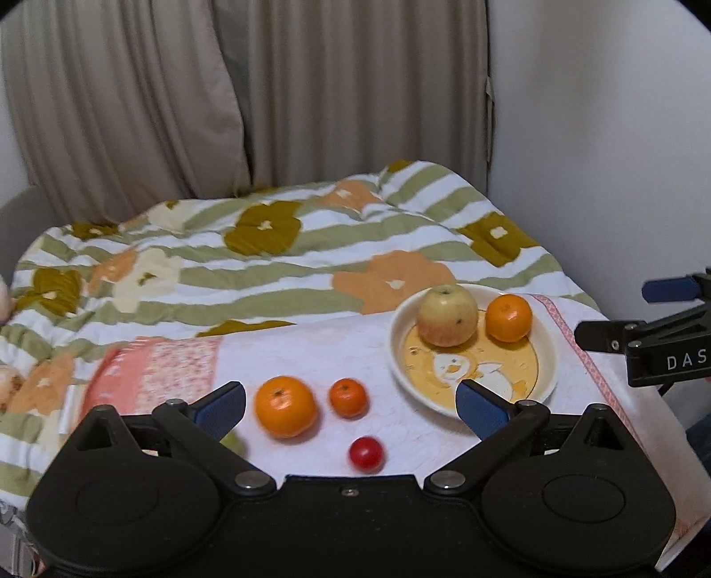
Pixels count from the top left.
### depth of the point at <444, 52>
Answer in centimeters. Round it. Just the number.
100

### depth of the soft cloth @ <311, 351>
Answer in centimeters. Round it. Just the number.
39

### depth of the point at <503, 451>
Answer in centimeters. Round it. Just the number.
7

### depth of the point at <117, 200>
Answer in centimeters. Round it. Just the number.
121

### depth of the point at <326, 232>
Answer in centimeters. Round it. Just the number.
89

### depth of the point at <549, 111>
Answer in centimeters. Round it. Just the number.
82

